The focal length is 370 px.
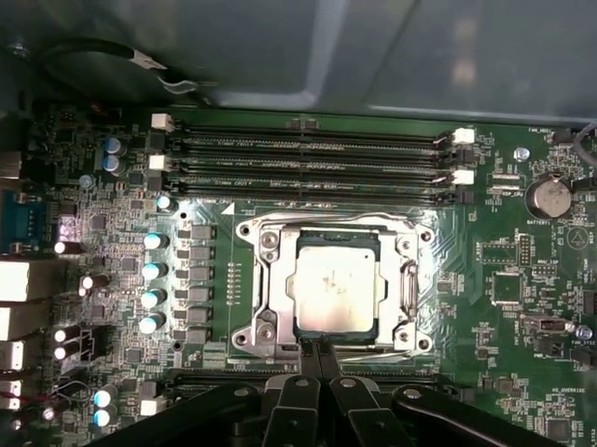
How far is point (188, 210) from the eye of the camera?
193 mm

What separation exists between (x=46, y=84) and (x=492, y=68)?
0.606ft

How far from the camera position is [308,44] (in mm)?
139

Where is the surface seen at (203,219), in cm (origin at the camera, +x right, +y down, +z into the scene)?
(-4.9, -0.6, 19.3)

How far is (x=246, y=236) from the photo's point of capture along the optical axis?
0.193m

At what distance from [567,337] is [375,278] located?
0.113 m

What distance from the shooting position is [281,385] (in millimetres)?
112

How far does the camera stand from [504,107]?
186mm

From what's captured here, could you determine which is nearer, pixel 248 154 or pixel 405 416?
pixel 405 416

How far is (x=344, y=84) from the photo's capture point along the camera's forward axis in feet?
0.547

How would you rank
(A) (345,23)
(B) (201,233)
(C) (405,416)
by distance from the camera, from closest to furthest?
(C) (405,416) → (A) (345,23) → (B) (201,233)

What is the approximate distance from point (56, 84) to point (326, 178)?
0.422 ft

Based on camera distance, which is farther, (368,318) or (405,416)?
(368,318)

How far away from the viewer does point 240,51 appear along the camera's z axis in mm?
148

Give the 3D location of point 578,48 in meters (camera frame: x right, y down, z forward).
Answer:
(0.102, -0.066, 0.132)

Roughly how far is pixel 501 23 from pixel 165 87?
14.1 centimetres

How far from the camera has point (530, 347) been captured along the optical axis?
198 mm

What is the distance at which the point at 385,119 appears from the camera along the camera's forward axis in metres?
0.198

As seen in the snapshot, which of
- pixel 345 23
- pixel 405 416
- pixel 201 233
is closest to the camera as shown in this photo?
pixel 405 416

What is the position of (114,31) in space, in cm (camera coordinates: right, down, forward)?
(-6.8, -7.4, 13.6)

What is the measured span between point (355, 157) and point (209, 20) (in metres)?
0.098

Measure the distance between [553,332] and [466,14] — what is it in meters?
0.158

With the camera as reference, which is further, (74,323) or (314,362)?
(74,323)
